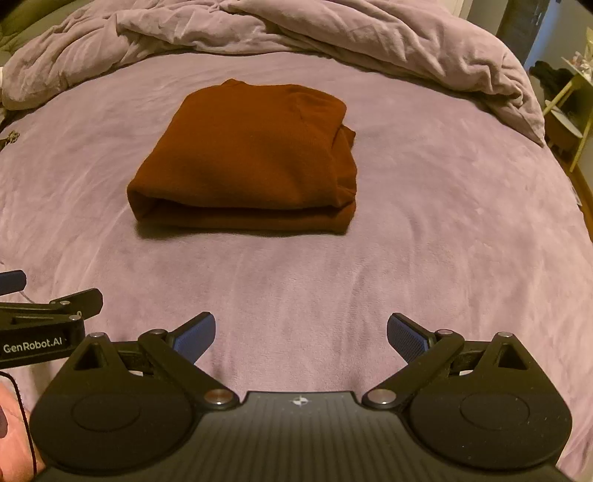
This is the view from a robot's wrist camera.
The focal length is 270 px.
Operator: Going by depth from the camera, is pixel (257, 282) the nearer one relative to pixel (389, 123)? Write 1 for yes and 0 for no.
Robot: 1
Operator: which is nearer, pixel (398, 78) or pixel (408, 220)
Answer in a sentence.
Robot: Of pixel (398, 78) and pixel (408, 220), the lower depth value goes to pixel (408, 220).
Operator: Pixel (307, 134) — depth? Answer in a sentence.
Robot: The distance from the camera to pixel (307, 134) comes out to 26.9 cm.
